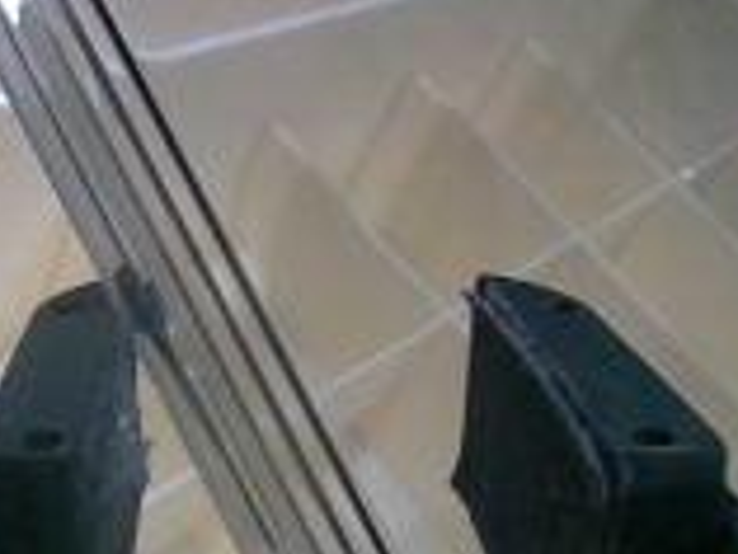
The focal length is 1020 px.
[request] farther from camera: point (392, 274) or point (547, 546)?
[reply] point (392, 274)
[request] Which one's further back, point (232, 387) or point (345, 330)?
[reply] point (345, 330)
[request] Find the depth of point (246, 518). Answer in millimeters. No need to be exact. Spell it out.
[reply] ninety-four millimetres
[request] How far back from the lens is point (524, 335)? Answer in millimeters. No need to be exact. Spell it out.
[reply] ninety-three millimetres
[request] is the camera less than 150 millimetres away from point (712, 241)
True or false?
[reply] false
